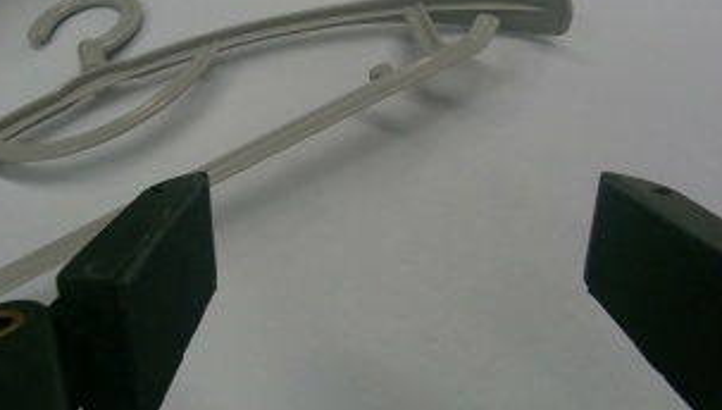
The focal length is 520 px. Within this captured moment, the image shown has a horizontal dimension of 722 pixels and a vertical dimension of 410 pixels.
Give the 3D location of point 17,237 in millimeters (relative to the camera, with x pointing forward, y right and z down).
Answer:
(223, -150, 14)

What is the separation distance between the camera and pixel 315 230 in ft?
0.696

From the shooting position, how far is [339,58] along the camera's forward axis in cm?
25.9

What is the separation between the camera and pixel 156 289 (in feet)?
0.244

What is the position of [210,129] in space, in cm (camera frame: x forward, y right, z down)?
(24.3, -7.1, -3.6)

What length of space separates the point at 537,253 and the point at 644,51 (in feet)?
0.403

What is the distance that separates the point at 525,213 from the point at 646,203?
12.3 centimetres

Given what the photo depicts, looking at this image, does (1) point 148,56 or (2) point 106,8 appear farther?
(2) point 106,8

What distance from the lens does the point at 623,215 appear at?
9.1 centimetres

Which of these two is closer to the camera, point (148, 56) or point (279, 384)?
point (279, 384)

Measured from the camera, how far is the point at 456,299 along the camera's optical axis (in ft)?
0.632

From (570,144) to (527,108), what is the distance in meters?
0.025

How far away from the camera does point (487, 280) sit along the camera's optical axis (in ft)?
0.641

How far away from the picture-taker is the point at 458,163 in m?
0.222

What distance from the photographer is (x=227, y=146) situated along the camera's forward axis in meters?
0.238

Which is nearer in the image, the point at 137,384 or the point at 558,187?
the point at 137,384

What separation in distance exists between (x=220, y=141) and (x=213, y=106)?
2.3 cm

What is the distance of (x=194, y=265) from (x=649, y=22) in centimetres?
25.7

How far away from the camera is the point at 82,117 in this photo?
25.4cm

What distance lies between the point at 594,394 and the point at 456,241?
69 millimetres

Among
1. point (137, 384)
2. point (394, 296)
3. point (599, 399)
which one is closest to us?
point (137, 384)

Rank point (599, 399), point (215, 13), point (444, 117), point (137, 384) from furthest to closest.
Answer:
point (215, 13) → point (444, 117) → point (599, 399) → point (137, 384)

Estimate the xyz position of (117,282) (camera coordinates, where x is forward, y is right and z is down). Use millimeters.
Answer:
(66, -31, 10)
